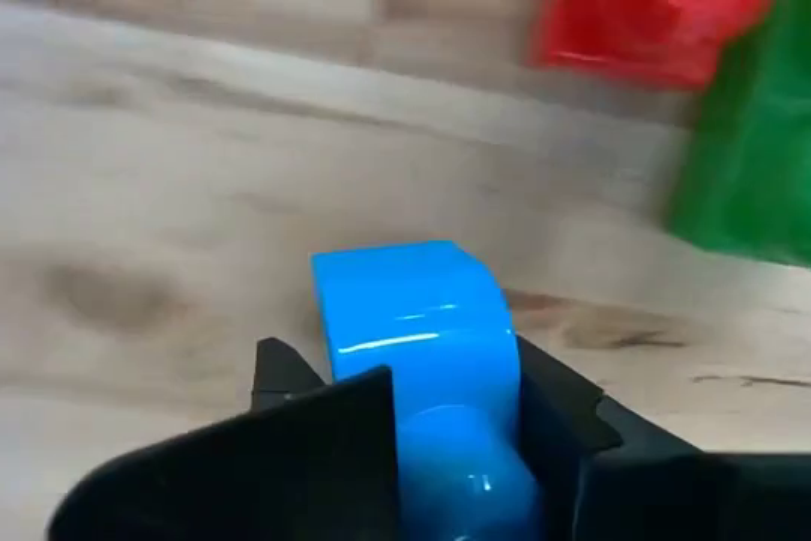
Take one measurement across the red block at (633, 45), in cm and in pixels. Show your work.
Actual span ~ 3.2 cm
Edge pixels: (533, 45), (721, 45)
Span in pixels = 721 - 533 = 188 px
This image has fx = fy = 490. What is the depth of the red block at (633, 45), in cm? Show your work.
Depth = focal length * actual span / span in pixels = 490 * 3.2 / 188 = 8.3 cm
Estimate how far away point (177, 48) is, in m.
0.106
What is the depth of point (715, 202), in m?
0.096
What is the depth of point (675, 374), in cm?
13.0
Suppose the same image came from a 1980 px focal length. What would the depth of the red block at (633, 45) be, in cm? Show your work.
Depth = focal length * actual span / span in pixels = 1980 * 3.2 / 188 = 33.7 cm
